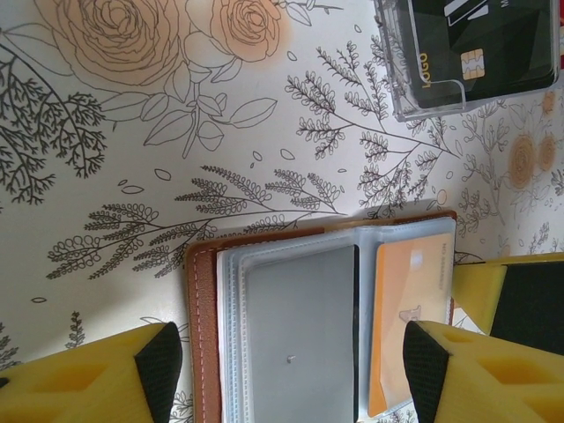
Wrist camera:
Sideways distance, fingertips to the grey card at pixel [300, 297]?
Right: 4 mm
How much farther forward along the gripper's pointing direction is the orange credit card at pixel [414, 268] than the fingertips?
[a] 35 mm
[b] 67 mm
b
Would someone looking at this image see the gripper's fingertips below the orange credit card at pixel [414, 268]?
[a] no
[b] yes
b
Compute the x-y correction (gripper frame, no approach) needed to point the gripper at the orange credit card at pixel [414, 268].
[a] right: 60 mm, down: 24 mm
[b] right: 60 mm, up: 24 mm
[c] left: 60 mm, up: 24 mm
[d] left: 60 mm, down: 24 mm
a
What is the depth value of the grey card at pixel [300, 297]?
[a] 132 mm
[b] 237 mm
a
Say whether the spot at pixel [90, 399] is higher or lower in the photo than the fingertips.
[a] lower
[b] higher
a
